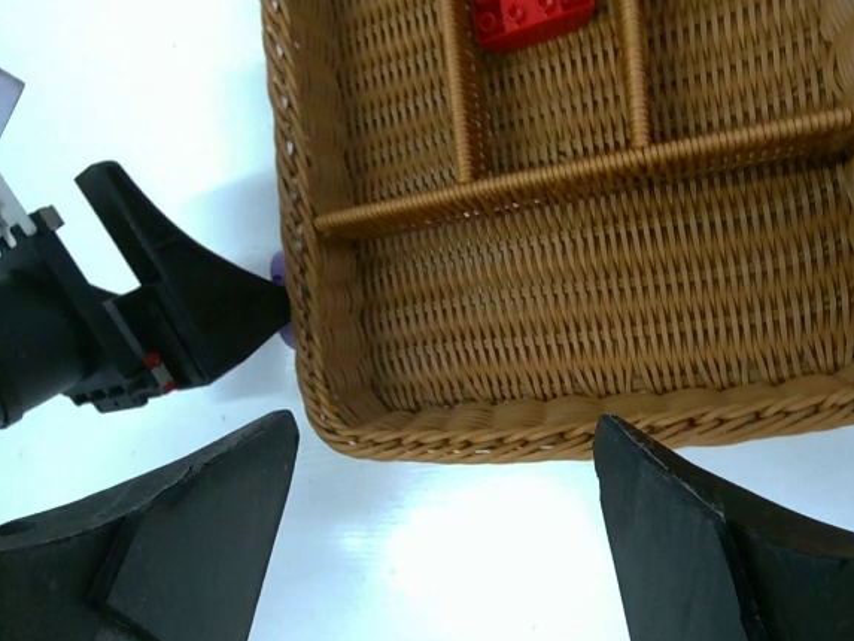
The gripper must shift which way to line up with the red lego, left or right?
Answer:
Should be right.
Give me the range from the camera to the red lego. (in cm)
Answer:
Its depth is about 30.7 cm.
